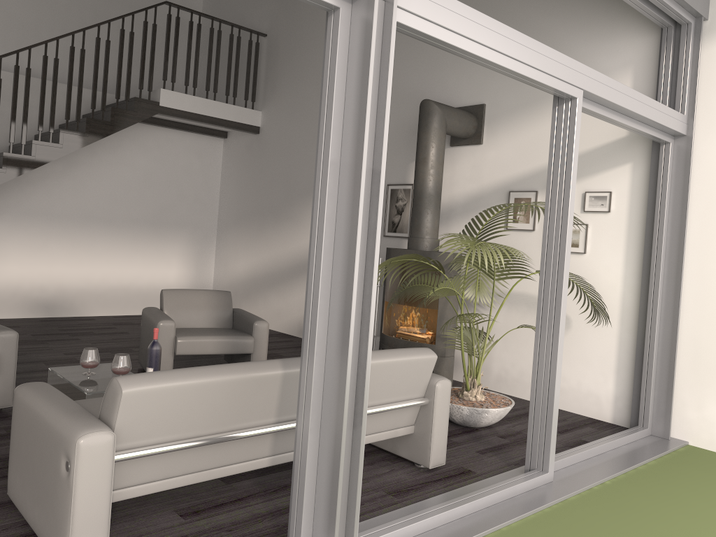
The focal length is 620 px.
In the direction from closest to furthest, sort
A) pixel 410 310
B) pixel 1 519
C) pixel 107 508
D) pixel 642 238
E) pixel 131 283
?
pixel 107 508 < pixel 1 519 < pixel 642 238 < pixel 410 310 < pixel 131 283

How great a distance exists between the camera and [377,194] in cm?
237

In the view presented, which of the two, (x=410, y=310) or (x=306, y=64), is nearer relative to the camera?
(x=410, y=310)

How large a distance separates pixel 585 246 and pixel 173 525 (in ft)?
12.4

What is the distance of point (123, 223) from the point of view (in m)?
8.54

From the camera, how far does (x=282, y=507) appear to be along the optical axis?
293 centimetres

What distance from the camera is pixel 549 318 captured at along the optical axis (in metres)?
3.48

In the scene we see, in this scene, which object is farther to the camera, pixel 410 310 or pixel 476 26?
pixel 410 310

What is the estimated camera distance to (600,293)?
4996mm

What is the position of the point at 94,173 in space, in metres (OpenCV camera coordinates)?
(-3.51, -0.94, 8.24)

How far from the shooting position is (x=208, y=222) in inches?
371

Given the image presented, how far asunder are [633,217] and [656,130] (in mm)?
779

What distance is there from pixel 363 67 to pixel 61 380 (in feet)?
9.55

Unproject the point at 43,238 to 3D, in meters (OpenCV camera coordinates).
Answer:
(-4.00, -0.07, 7.86)

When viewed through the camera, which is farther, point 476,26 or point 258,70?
point 258,70

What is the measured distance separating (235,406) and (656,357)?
3317 mm

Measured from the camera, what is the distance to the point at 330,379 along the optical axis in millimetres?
2374

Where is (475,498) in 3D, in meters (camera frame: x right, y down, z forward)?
(0.57, 1.24, 3.01)

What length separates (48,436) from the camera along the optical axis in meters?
2.36

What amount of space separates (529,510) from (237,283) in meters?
6.54

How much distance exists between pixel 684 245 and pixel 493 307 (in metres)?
1.66

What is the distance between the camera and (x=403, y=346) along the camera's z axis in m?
5.56

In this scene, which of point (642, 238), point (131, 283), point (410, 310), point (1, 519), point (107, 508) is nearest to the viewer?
point (107, 508)
